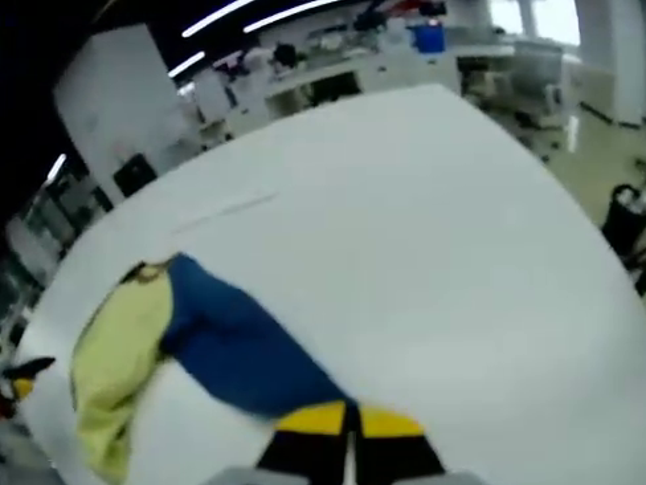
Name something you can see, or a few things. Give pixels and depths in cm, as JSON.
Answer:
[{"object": "blue sleeve", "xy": [242, 353], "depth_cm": 24.1}, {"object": "garment", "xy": [119, 358], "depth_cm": 30.7}]

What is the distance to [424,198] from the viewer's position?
34.3 centimetres

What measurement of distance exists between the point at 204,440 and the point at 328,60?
429.8 centimetres

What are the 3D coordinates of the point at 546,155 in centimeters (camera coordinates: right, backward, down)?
(167.2, -155.3, -73.5)

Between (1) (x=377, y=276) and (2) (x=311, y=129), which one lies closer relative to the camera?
(1) (x=377, y=276)

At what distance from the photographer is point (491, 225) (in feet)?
0.880

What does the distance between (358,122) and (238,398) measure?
0.660 metres

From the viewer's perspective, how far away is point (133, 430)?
0.221 meters

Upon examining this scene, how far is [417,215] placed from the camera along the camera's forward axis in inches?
12.68

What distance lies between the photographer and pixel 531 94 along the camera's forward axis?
4.827 ft

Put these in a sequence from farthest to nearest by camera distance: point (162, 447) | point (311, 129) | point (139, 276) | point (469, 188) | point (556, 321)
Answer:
point (311, 129)
point (139, 276)
point (469, 188)
point (162, 447)
point (556, 321)

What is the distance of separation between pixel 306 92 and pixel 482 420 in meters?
3.396

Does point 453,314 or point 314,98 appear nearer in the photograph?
point 453,314

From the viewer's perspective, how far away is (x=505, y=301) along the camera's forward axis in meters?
0.199

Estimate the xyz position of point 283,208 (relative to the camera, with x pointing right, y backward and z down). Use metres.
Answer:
(-0.063, -0.445, -0.055)

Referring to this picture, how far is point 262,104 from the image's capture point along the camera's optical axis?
2.145 m

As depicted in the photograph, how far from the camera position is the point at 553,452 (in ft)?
0.312

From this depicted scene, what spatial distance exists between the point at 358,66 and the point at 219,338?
226.3 centimetres
